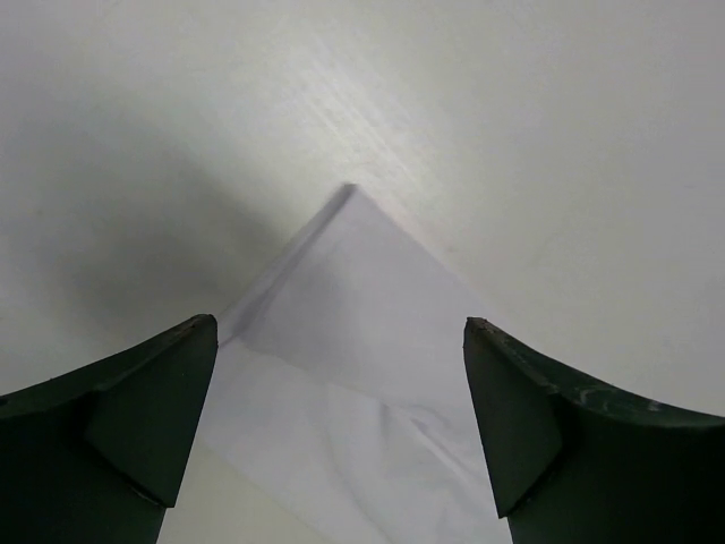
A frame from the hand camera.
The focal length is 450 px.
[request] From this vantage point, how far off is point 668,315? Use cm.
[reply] Its depth is about 34.9 cm.
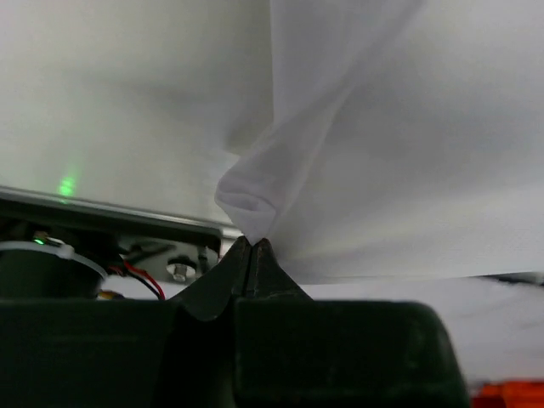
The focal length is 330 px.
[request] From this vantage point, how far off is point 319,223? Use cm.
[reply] Its depth is about 18.4 cm.
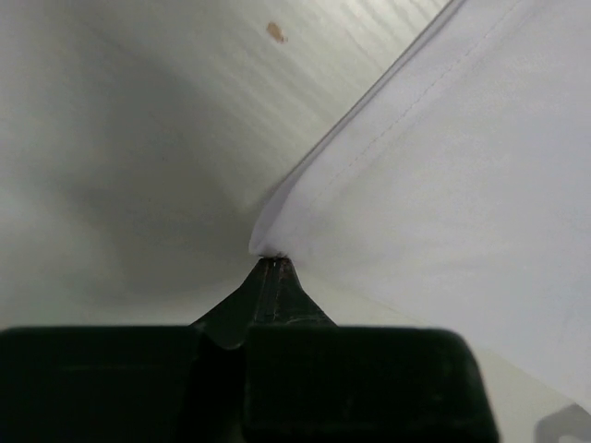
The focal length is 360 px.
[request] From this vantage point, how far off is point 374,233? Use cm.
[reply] Its depth is about 15.2 cm.
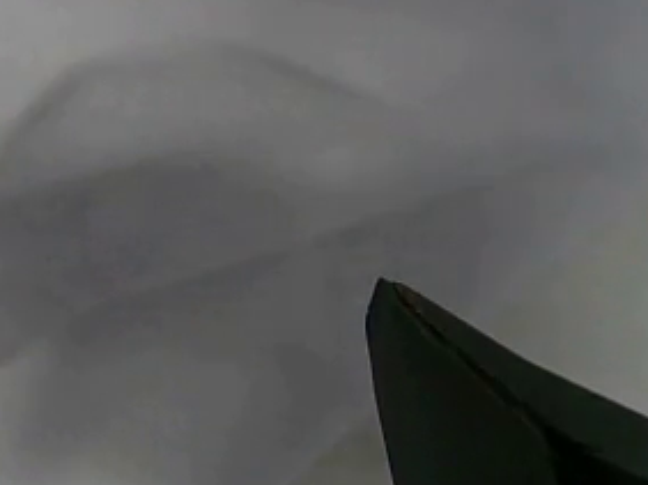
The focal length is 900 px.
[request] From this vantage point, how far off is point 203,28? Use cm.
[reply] Its depth is about 17.1 cm.
